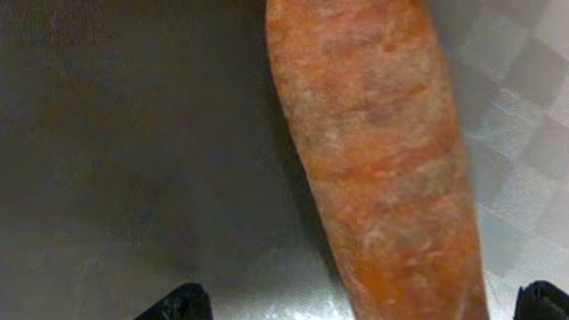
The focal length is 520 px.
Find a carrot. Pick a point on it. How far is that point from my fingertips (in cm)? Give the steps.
Where the fingertips would meet: pixel (355, 311), depth ≈ 9.5 cm
Carrot: pixel (354, 54), depth ≈ 7.4 cm
Ahead = object depth - fingertip depth = 7.4 - 9.5 = -2.1 cm
Right of the fingertips ≈ 0.0 cm
Down from the fingertips ≈ -4.4 cm
Total distance = √(ahead² + right² + down²) = √((-2.1)² + 0.0² + (-4.4)²) = 4.9 cm
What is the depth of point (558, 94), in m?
0.112
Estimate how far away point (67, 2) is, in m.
0.089
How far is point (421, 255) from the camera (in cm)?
7.9
